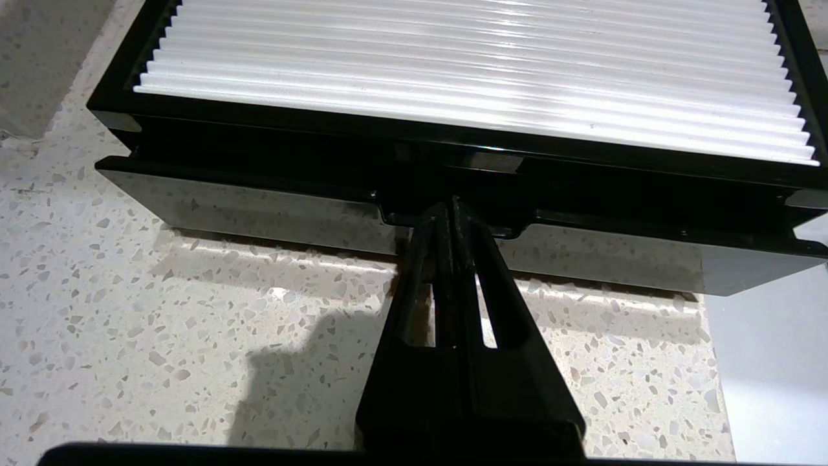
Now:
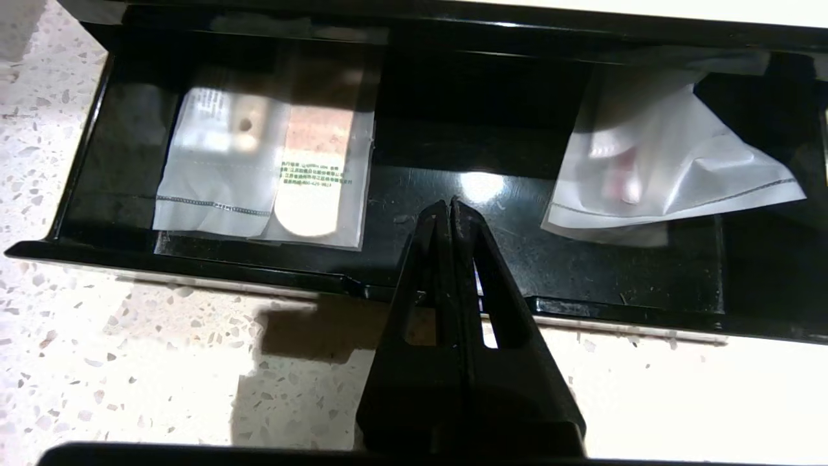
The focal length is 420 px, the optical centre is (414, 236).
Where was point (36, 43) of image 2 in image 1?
[58, 121]
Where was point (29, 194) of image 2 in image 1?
[35, 269]
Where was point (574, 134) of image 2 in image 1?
hidden
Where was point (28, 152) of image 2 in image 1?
[39, 227]
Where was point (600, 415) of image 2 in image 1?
out of view
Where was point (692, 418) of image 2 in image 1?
out of view
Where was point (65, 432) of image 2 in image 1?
out of view
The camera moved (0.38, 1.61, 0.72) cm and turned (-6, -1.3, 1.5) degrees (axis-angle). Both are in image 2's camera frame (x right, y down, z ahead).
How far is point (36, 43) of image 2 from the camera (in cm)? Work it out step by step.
Match in image 1: (58, 121)
Lens distortion: small
Corrected for the turn = (58, 121) rotated by (6, 1.3, -1.5) degrees = (59, 84)
Shift in y = 84 − 43 = 41 px
Pixels from centre = 84 − 236 = -152 px
Depth = (focal length × move down − pixels from centre × move ahead) / shift = (420 × 1.61 − (-152) × 0.72) / 41 = (676.2 − (-109.44)) / 41 = 785.64 / 41 = 19.2 cm
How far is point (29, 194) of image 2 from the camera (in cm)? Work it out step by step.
Match in image 1: (35, 269)
Lens distortion: small
Corrected for the turn = (35, 269) rotated by (6, 1.3, -1.5) degrees = (54, 234)
Shift in y = 234 − 194 = 40 px
Pixels from centre = 234 − 236 = -2 px
Depth = (focal length × move down − pixels from centre × move ahead) / shift = (420 × 1.61 − (-2) × 0.72) / 40 = (676.2 − (-1.44)) / 40 = 677.64 / 40 = 16.9 cm
